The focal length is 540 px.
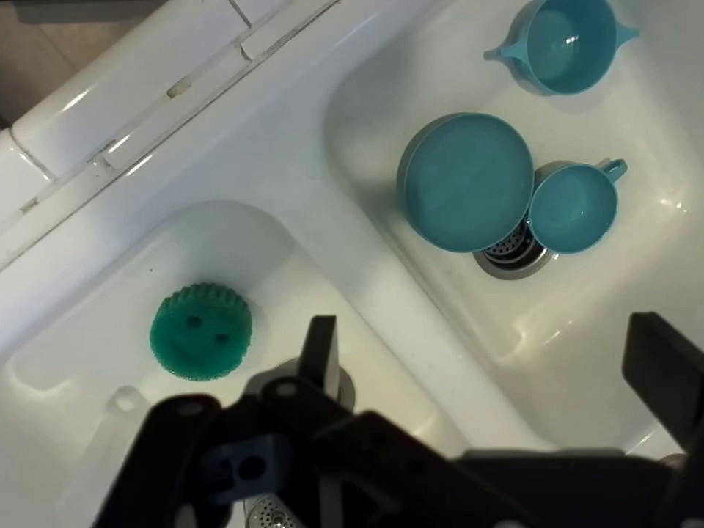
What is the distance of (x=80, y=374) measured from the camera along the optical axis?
0.58 metres

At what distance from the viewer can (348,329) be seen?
62.5 cm

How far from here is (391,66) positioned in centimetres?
54.2

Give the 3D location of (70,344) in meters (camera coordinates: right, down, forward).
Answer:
(-0.287, 0.082, 0.570)

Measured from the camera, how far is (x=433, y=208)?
1.883ft

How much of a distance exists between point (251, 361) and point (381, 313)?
0.24m

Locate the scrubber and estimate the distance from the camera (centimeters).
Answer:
(201,334), 55.8 centimeters

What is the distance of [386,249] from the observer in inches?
16.86

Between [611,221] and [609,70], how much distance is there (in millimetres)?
164

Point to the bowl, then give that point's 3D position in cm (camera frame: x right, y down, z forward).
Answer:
(468, 182), at (12.5, -8.7, 56.8)

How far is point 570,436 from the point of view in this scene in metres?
0.52

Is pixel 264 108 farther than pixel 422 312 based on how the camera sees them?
No

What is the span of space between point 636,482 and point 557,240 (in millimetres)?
560

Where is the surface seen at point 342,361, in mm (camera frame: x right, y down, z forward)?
(-10, 116, 639)

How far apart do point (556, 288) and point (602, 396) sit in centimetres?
14.8

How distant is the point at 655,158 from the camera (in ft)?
2.01

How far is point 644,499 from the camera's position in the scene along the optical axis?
0.269ft

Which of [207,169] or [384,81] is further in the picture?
[384,81]
